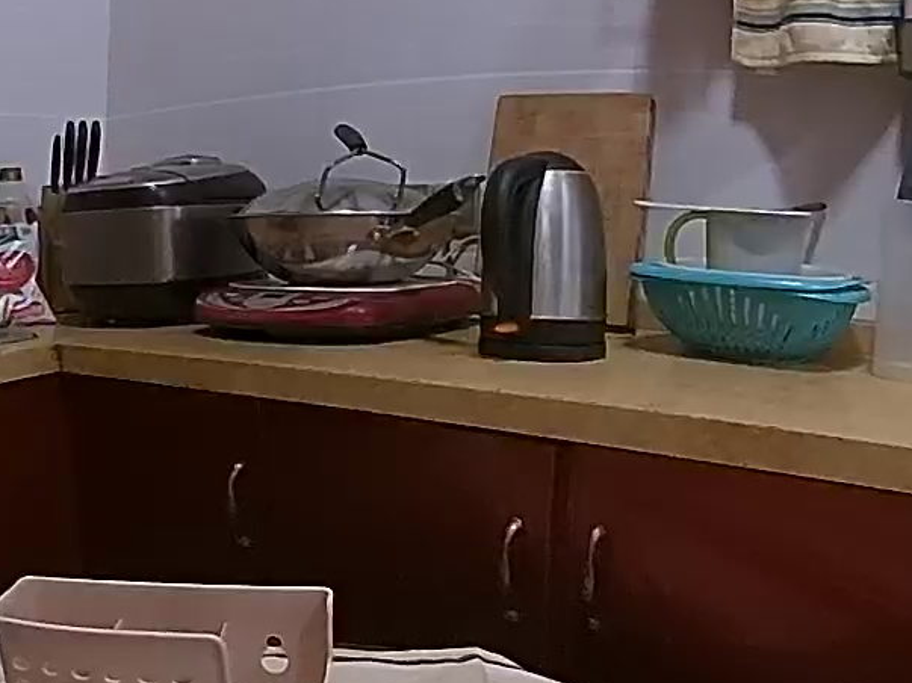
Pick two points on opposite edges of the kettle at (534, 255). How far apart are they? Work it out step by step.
Physical size ≈ 13.9 cm
Endpoints: (481, 255), (603, 256)
Apparent size = √((603 − 481)² + (256 − 255)²) = 122 px
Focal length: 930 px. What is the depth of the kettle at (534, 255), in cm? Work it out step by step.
Depth = focal length × physical size / apparent size = 930 × 13.9 / 122 = 106.0 cm
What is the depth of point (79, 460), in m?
1.226
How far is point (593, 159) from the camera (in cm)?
131.4
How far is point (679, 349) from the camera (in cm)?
114.2
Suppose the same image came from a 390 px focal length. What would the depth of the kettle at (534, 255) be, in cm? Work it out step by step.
Depth = focal length × physical size / apparent size = 390 × 13.9 / 122 = 44.4 cm
